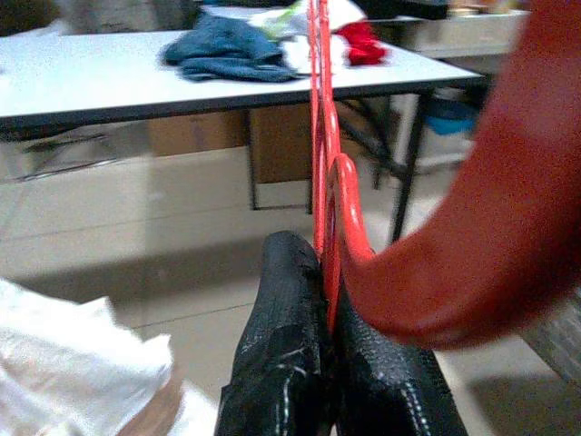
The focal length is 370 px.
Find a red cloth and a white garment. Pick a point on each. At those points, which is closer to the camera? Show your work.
Red cloth: pixel (366, 52), depth ~ 68.0 cm
White garment: pixel (77, 372), depth ~ 31.5 cm
Compare the depths: 31.5 < 68.0
Answer: white garment
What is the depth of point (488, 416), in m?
0.821
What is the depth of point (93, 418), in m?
0.320
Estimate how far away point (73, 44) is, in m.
0.871
